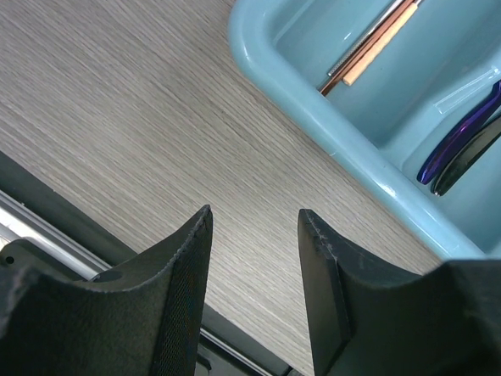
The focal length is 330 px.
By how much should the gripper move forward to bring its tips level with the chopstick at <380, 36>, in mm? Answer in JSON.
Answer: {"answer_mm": 165}
